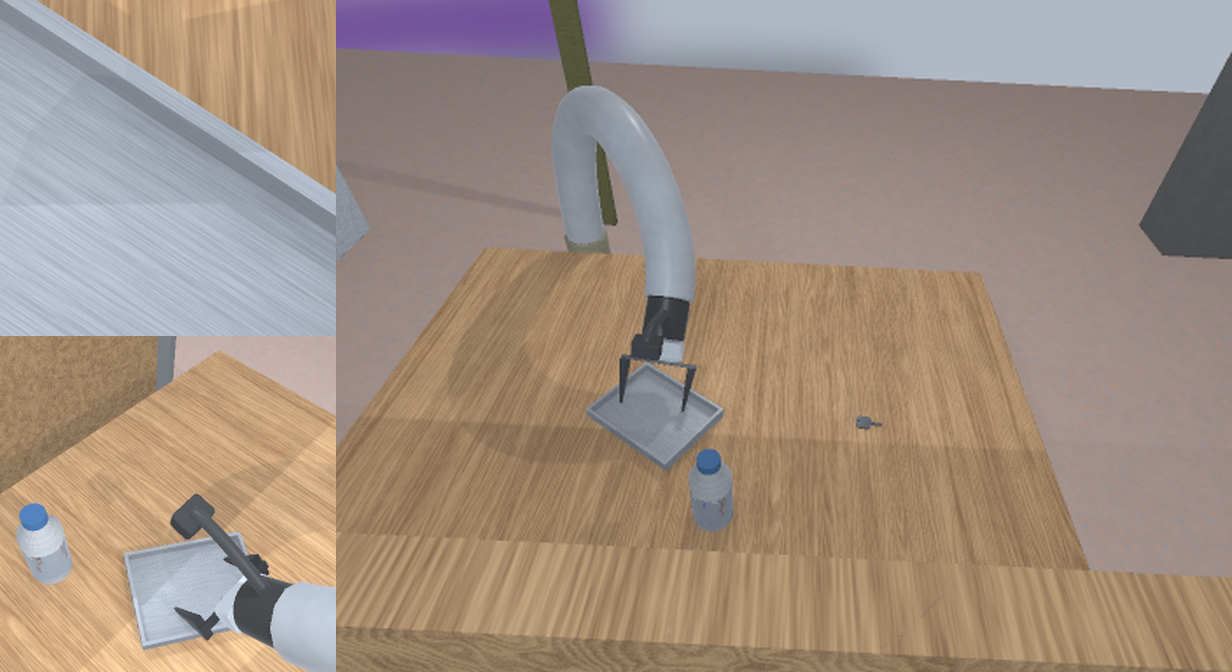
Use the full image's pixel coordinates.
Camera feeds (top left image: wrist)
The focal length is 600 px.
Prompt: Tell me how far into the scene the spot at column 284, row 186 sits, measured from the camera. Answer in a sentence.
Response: I'd say 6.0 inches.

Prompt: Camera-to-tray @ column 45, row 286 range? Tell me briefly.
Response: Estimated at 5.8 inches.

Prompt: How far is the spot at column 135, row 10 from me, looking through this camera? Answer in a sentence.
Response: The camera is 6.5 inches from the spot at column 135, row 10.

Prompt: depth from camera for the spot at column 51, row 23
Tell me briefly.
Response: Maybe 5.6 inches.

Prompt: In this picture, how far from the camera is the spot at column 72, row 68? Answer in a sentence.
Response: The depth is 6.2 inches.

